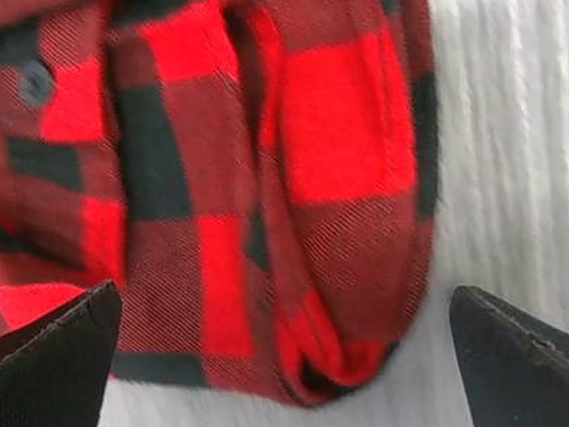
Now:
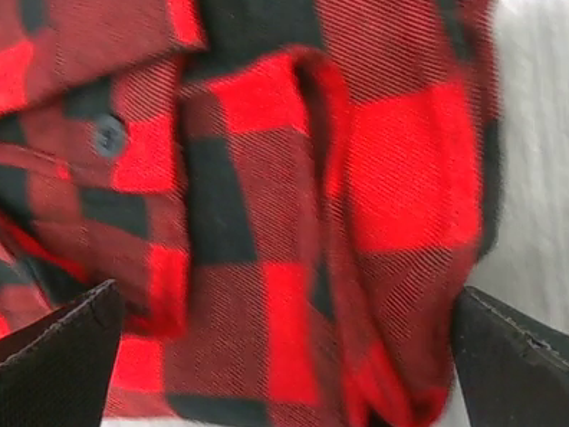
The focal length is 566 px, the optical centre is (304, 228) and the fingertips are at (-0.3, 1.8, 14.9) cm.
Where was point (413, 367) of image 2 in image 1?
[348, 316]
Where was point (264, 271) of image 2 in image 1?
[199, 224]
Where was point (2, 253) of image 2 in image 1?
out of view
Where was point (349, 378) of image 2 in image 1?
[285, 330]
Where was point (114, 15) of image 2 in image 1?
out of view
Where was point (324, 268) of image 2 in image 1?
[259, 220]
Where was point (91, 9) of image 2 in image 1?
out of view
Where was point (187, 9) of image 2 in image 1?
out of view
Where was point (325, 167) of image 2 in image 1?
[259, 117]
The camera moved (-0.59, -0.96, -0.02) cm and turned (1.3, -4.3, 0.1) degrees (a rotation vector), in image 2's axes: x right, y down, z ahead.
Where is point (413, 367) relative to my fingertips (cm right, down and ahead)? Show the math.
Match in image 1: (348, 316)
Lens distortion: small
Corrected for the turn = (348, 316) rotated by (-1.3, 4.3, -0.1) degrees = (391, 330)
Disparity in y = 330 - 367 = -37 px
Pixels from centre = 330 - 228 = 102 px
Depth = (focal length * move down - pixels from centre * move ahead) / disparity = (566 * (-0.96) - 102 * (-0.02)) / (-37) = (-543.36 - (-2.04)) / (-37) = -541.32 / (-37) = 14.6 cm
Right of the camera = (x - centre x) * depth / focal length = (413 - 304) * 14.6 / 566 = 2.8 cm
Down from the camera = (y - centre y) * depth / focal length = (367 - 228) * 14.6 / 566 = 3.6 cm
From the fingertips = (right, down, depth) - fingertips = (2.8, 3.6, 14.6) - (-0.3, 1.8, 14.9) = (3.1, 1.8, -0.3) cm
Between the fingers? maybe
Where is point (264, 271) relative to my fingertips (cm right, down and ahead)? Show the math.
Match in image 1: (199, 224)
Lens distortion: small
Corrected for the turn = (199, 224) rotated by (-1.3, 4.3, -0.1) degrees = (242, 237)
Disparity in y = 237 - 271 = -34 px
Pixels from centre = 237 - 228 = 9 px
Depth = (focal length * move down - pixels from centre * move ahead) / disparity = (566 * (-0.96) - 9 * (-0.02)) / (-34) = (-543.36 - (-0.18)) / (-34) = -543.18 / (-34) = 16.0 cm
Right of the camera = (x - centre x) * depth / focal length = (264 - 304) * 16.0 / 566 = -1.1 cm
Down from the camera = (y - centre y) * depth / focal length = (271 - 228) * 16.0 / 566 = 1.2 cm
From the fingertips = (right, down, depth) - fingertips = (-1.1, 1.2, 16.0) - (-0.3, 1.8, 14.9) = (-0.8, -0.6, 1.1) cm
Between the fingers? maybe
